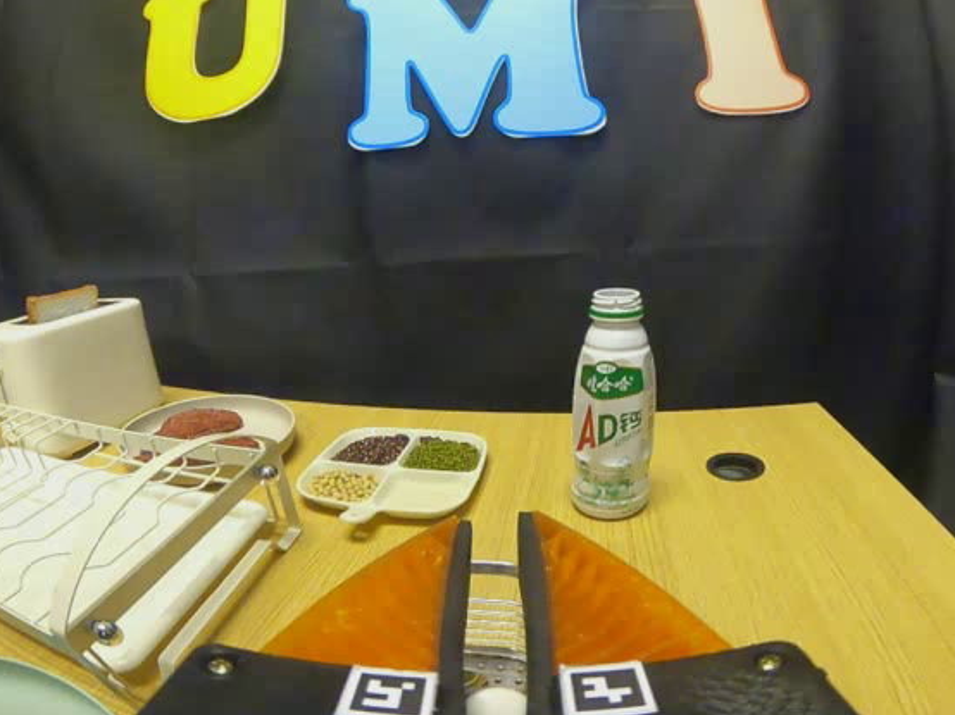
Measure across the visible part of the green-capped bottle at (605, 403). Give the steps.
Real size ≈ 6.0 cm
Opposite edges: (573, 403), (655, 404)
Apparent size = sqrt((655 - 573)^2 + (404 - 403)^2) = 82 px
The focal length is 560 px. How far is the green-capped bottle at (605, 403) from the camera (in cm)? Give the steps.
Distance = focal length * real size / apparent size = 560 * 6.0 / 82 = 41.0 cm
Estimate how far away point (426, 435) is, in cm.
55.9
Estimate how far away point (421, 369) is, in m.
0.77
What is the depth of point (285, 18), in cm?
70.2
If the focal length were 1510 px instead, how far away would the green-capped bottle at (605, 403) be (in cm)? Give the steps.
Distance = focal length * real size / apparent size = 1510 * 6.0 / 82 = 110.5 cm
